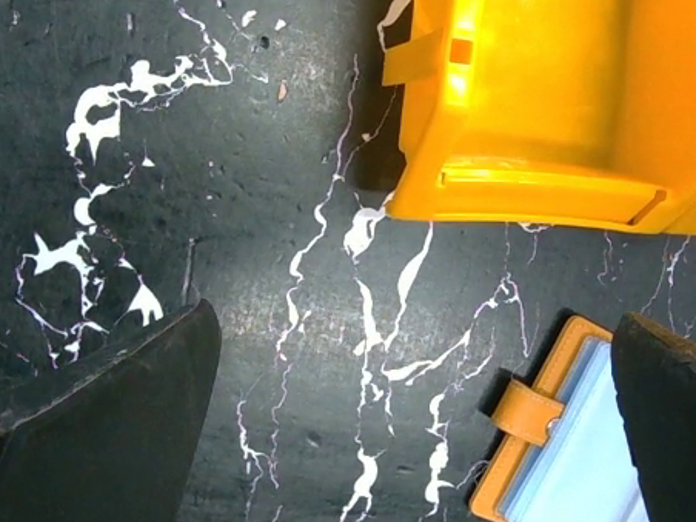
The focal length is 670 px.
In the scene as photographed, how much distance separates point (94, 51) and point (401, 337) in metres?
0.161

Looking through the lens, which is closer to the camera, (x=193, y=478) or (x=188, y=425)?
(x=188, y=425)

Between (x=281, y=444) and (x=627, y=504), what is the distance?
173mm

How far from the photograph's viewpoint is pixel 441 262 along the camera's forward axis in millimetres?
284

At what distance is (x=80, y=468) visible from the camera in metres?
0.096

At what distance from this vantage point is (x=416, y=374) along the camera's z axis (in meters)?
0.291

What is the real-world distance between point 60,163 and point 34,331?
2.44 inches

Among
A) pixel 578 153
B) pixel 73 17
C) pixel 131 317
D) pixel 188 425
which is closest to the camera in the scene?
pixel 188 425

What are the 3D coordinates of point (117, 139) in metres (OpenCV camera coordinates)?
(-0.082, -0.044, 0.249)

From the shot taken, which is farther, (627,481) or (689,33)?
(627,481)

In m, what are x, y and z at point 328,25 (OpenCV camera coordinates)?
(-0.007, -0.091, 0.256)

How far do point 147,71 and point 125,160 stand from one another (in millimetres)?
33

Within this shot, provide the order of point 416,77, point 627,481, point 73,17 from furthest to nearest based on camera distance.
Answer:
point 627,481 → point 73,17 → point 416,77

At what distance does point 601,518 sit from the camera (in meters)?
0.311

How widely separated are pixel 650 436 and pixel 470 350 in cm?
17.5

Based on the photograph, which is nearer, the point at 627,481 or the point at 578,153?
the point at 578,153

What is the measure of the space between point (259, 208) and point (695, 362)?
0.187 m

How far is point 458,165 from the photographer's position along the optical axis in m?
0.231

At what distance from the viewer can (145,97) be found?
24.8 cm

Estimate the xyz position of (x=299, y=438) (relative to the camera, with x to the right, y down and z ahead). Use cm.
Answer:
(-1.9, 7.4, 28.5)

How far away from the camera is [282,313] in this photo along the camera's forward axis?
10.76 inches

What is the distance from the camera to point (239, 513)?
285 mm

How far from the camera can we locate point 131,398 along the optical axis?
11.2 centimetres
